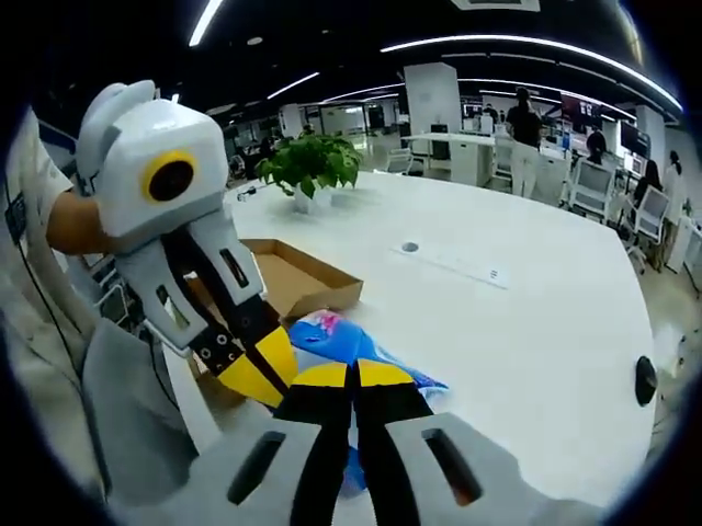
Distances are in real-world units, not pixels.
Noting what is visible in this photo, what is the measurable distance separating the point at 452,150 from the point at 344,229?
277.9 centimetres

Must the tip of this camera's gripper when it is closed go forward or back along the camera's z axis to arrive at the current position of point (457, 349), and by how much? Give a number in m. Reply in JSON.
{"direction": "forward", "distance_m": 0.174}

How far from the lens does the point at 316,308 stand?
0.327 meters

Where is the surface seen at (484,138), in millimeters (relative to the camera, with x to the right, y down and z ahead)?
(2012, -1838, 2765)

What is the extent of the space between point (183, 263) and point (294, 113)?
22.849 feet

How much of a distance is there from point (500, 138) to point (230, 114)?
6.457 meters

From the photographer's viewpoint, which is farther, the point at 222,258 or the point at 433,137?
the point at 433,137

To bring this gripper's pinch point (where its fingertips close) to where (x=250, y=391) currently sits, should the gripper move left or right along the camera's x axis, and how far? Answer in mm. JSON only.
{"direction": "left", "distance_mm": 64}

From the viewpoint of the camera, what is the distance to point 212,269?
11.3cm

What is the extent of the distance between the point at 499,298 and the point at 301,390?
408 millimetres

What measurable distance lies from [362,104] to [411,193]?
5.953 m

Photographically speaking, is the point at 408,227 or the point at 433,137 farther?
the point at 433,137

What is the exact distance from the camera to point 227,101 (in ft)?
14.028

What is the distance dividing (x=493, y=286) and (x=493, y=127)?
17.347 ft

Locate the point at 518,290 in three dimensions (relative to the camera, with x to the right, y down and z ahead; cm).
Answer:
(32.4, 6.3, 36.5)

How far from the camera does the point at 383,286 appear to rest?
449 millimetres

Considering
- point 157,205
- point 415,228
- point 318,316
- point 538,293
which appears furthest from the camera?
point 415,228

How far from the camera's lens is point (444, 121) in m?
4.390

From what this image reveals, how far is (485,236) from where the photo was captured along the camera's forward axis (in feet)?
1.775

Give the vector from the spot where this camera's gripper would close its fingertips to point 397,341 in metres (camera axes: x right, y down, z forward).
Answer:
(0.058, 0.072, 0.208)

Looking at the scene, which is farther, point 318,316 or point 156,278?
point 318,316

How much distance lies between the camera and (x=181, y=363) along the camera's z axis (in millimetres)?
328

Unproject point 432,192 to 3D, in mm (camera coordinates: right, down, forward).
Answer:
(317, -263, 851)

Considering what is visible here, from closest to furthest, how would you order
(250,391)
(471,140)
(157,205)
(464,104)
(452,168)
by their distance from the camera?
1. (157,205)
2. (250,391)
3. (471,140)
4. (452,168)
5. (464,104)

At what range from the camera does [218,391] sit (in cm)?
23.8

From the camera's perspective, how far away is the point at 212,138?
0.256ft

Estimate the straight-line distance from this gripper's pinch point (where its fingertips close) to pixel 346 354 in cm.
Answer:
1.6
